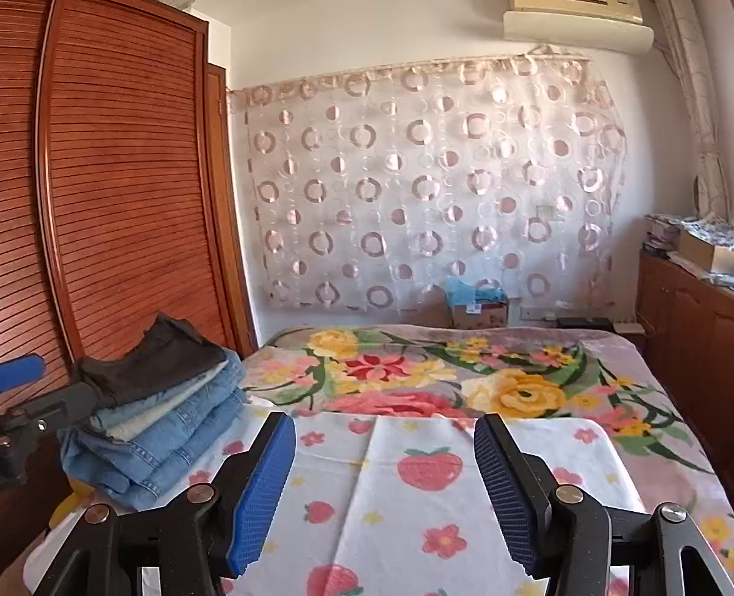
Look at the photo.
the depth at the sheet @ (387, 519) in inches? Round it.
13 inches
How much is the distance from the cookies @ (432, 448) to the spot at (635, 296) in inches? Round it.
Not found
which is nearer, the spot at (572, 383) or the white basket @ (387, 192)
Not in view
